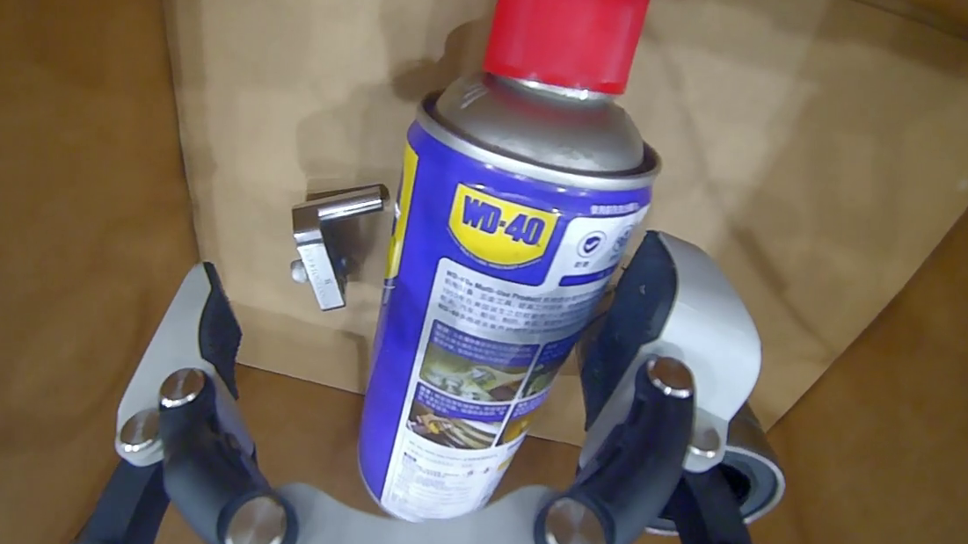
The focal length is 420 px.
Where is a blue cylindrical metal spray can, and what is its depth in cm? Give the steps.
Position in the image: (502, 287)
Opposite edges: (402, 172), (608, 281)
Span in the image = √((608 − 402)² + (281 − 172)²) = 233 px
True span ≈ 5.6 cm
Depth = focal length × true span / span in the image = 420 × 5.6 / 233 = 10.1 cm
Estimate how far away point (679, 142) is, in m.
0.134
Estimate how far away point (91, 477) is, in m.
0.154
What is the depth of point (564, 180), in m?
0.082
